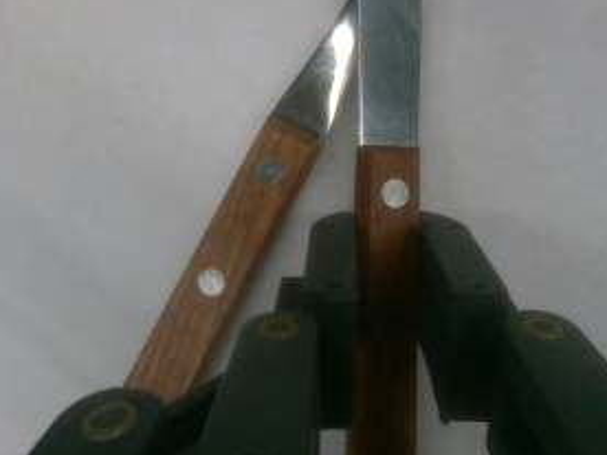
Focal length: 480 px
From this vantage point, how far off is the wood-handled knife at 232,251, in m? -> Looks like 0.10 m.
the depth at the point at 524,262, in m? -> 0.11 m, roughly.
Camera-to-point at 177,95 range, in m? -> Close to 0.12 m.
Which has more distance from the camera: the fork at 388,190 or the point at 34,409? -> Farther: the point at 34,409
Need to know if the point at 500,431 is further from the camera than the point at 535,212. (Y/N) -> N
